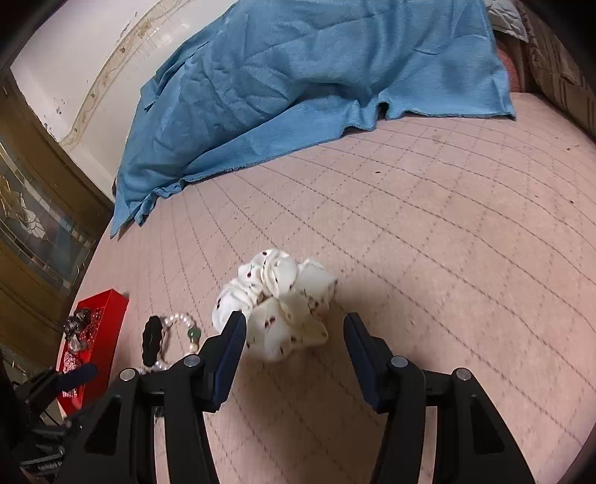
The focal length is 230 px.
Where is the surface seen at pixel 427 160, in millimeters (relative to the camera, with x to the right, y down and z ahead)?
(134, -97, 186)

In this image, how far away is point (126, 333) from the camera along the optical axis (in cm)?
24.9

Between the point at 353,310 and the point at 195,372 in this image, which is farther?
the point at 353,310

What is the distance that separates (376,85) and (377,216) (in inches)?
10.23

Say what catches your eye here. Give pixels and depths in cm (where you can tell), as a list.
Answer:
- white dotted scrunchie (278, 302): 13.8 cm
- wooden glass-panelled door (34, 223)
- red tray (108, 313): 24.9 cm

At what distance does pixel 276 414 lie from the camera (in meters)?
0.123

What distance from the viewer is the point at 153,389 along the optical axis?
0.061 m

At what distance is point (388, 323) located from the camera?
5.08 inches

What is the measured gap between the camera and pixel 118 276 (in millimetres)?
366

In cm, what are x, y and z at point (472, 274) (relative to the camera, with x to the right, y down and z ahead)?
(11.6, 1.2, 11.5)

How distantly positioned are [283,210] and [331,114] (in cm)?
20.1

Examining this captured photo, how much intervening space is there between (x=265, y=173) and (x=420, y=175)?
20.5 cm

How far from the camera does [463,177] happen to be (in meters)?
0.156

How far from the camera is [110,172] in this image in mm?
910

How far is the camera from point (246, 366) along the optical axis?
154 millimetres

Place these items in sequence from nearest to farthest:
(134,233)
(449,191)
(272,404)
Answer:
(272,404) < (449,191) < (134,233)

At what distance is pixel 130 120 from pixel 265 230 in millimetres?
971
